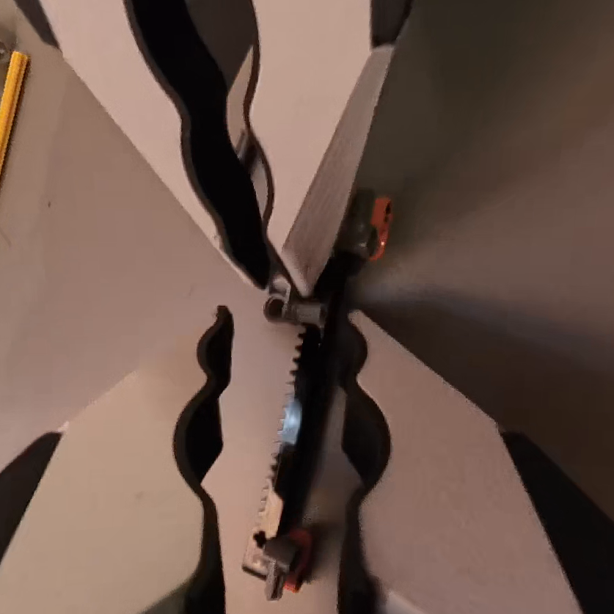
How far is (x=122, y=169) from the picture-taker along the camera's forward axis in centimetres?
18.9

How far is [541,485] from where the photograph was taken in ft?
0.27

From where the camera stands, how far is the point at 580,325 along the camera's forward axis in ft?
0.44

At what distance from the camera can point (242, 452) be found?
16.4 centimetres

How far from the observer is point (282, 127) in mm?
108

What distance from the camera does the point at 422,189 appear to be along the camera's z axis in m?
0.15

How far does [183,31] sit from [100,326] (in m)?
0.10

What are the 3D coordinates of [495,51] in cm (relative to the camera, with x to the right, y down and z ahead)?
(4.3, -5.8, 14.9)

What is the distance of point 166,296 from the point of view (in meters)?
0.18

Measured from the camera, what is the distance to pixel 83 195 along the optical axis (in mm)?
194

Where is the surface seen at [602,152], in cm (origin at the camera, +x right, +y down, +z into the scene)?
(6.4, -3.2, 13.8)

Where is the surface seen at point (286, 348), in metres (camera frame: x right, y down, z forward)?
(-0.006, 0.013, 0.162)

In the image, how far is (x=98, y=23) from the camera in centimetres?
10.7
